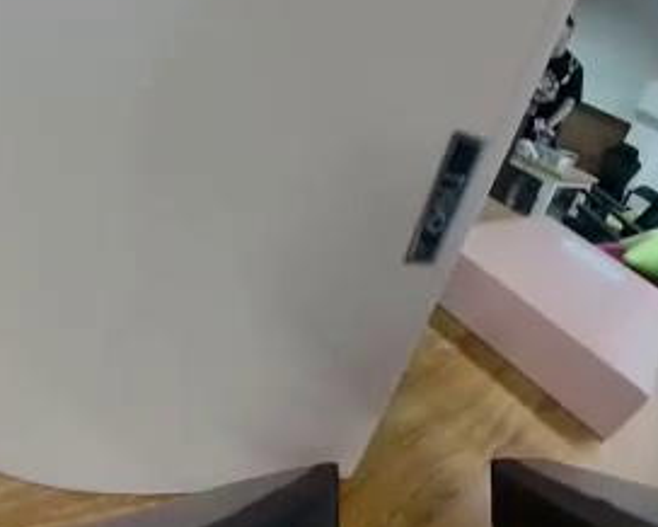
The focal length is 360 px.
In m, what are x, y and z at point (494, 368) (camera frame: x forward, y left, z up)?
(0.271, -0.134, -0.087)

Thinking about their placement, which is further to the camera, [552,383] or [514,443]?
[552,383]

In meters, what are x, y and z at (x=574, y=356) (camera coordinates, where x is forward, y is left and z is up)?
(0.226, -0.180, -0.070)

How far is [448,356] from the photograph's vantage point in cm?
27.4

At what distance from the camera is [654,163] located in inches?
133.58

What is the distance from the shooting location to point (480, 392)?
247 mm

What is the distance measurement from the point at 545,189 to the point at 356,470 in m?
1.85

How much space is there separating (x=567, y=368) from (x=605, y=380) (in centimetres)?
3.1

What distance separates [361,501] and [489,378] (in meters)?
0.15

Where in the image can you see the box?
(165,83)

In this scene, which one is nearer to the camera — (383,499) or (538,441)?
(383,499)

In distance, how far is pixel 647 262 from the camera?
732 mm

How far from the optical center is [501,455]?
0.658 feet

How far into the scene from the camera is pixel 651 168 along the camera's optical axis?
3423mm

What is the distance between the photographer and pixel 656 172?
3.38 metres

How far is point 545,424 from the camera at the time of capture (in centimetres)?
22.8

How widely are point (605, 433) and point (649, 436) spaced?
75mm
